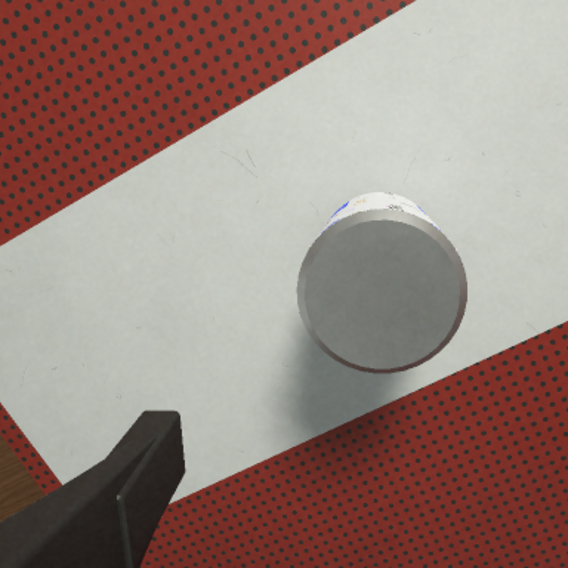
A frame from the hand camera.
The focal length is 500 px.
Q1. gripper to the surface at (259,493) move?? left right up down fwd back
a: 0.08 m to the left, 0.18 m up, 0.21 m forward
b: 0.08 m to the left, 0.18 m down, 0.21 m forward
c: 0.08 m to the right, 0.18 m up, 0.21 m forward
d: 0.08 m to the right, 0.18 m down, 0.21 m forward
A1. b

Q2. gripper to the surface at (305,167) move?? left right up down fwd back
a: 0.04 m to the left, 0.05 m up, 0.21 m forward
b: 0.04 m to the left, 0.05 m down, 0.21 m forward
c: 0.04 m to the right, 0.05 m down, 0.21 m forward
d: 0.04 m to the right, 0.05 m up, 0.21 m forward
A2. a

Q3. gripper to the surface at (515,527) move?? left right up down fwd back
a: 0.11 m to the right, 0.20 m up, 0.20 m forward
b: 0.11 m to the left, 0.20 m up, 0.20 m forward
c: 0.11 m to the right, 0.20 m down, 0.20 m forward
d: 0.11 m to the left, 0.20 m down, 0.20 m forward
A3. c

Q4. how far r the fingers from the can at (382,286)
a: 0.05 m
b: 0.10 m
A4. b

